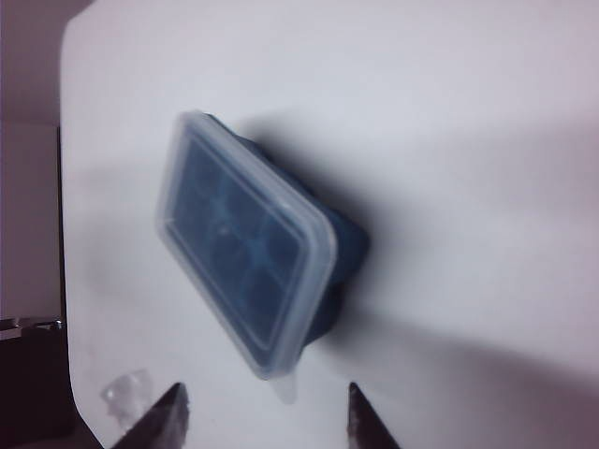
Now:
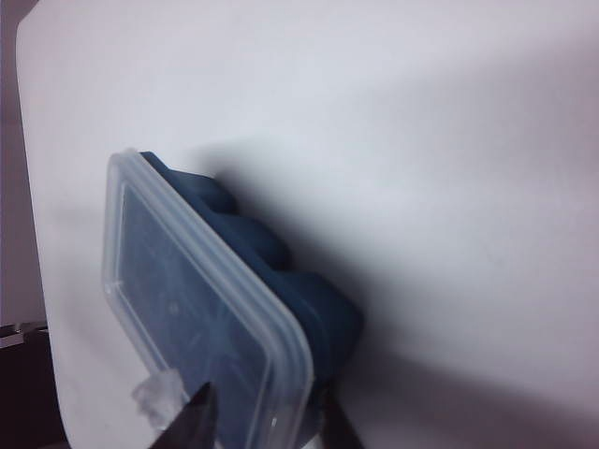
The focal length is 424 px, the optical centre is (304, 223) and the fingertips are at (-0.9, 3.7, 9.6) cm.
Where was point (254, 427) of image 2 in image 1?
[285, 301]
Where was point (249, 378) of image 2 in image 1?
[281, 275]
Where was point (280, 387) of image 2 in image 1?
[310, 265]
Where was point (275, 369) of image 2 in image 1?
[306, 251]
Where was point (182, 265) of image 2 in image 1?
[229, 199]
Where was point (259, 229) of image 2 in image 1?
[290, 177]
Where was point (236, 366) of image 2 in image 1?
[271, 269]
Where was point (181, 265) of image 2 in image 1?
[228, 199]
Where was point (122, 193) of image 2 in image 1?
[185, 145]
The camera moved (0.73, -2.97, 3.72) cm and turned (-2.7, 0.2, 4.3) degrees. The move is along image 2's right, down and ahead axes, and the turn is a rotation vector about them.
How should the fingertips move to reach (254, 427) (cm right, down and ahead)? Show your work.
Match in image 1: (285, 301)
Lens distortion: small
With the camera's turn undone = (285, 301) rotated by (2.7, -0.2, -4.3) degrees = (289, 282)
Shift in y = 282 − 427 = -145 px
Pixels from centre = 282 − 223 = 59 px
Depth = (focal length × move down − pixels from centre × move ahead) ÷ shift = (424 × (-2.97) − 59 × 3.72) ÷ (-145) = (-1259.28 − 219.48) ÷ (-145) = -1478.76 ÷ (-145) = 10.2 cm
Right of the camera = (x − centre x) × depth ÷ focal length = (254 − 304) × 10.2 ÷ 424 = -1.2 cm
Down from the camera = (y − centre y) × depth ÷ focal length = (427 − 223) × 10.2 ÷ 424 = 4.9 cm
From the fingertips = (right, down, depth) − fingertips = (-1.2, 4.9, 10.2) − (-0.9, 3.7, 9.6) = (-0.3, 1.2, 0.6) cm
Between the fingers? maybe
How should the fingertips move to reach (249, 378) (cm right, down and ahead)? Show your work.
Match in image 1: (281, 275)
Lens distortion: small
With the camera's turn undone = (281, 275) rotated by (2.7, -0.2, -4.3) degrees = (283, 256)
Shift in y = 256 − 378 = -122 px
Pixels from centre = 256 − 223 = 33 px
Depth = (focal length × move down − pixels from centre × move ahead) ÷ shift = (424 × (-2.97) − 33 × 3.72) ÷ (-122) = (-1259.28 − 122.76) ÷ (-122) = -1382.04 ÷ (-122) = 11.3 cm
Right of the camera = (x − centre x) × depth ÷ focal length = (249 − 304) × 11.3 ÷ 424 = -1.5 cm
Down from the camera = (y − centre y) × depth ÷ focal length = (378 − 223) × 11.3 ÷ 424 = 4.1 cm
From the fingertips = (right, down, depth) − fingertips = (-1.5, 4.1, 11.3) − (-0.9, 3.7, 9.6) = (-0.6, 0.4, 1.7) cm
Between the fingers? maybe
